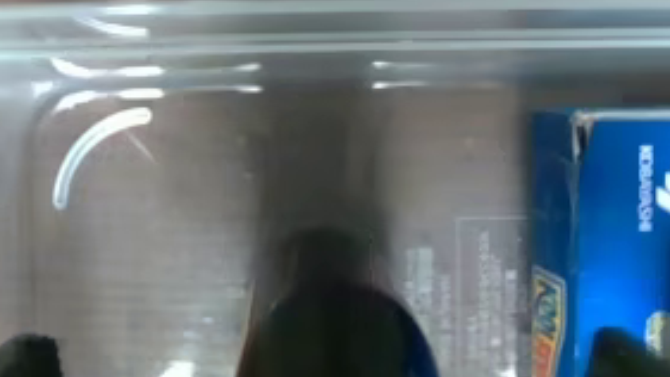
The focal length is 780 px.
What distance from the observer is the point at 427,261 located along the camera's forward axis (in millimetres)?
188

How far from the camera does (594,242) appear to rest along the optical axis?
15.7 centimetres

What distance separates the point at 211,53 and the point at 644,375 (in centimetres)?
12.4

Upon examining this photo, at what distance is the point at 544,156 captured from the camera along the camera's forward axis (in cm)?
17.5

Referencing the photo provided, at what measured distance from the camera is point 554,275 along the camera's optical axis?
6.66 inches

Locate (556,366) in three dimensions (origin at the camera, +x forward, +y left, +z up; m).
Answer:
(0.169, -0.046, -0.037)

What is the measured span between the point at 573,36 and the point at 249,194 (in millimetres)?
86

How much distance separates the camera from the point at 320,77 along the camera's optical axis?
182mm

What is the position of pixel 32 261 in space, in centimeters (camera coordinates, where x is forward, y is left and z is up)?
(18.3, 7.2, -1.7)

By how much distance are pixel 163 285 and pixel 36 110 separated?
0.051m

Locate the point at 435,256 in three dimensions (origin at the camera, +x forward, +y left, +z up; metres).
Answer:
(0.188, -0.023, -0.016)

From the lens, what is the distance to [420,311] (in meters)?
0.189

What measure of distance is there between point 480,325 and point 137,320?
0.266 ft

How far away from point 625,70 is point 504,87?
0.030m

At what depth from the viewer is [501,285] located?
18.9 cm

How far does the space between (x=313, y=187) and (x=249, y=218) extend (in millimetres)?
17

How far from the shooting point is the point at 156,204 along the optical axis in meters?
0.183

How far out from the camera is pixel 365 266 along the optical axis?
18.7 cm
